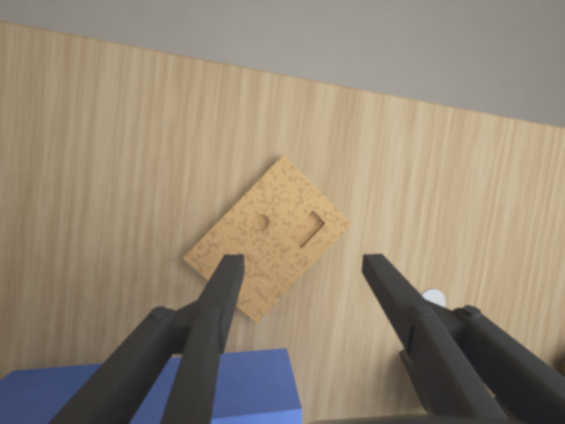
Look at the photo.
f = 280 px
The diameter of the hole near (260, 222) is 0.011 m.
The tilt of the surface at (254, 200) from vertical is 90 degrees.
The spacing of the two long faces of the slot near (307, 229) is 0.012 m.
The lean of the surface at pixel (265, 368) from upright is 0 degrees.
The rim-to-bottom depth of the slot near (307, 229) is 0.005 m.
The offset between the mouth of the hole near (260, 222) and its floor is 0.004 m.
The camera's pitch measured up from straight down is 8 degrees.
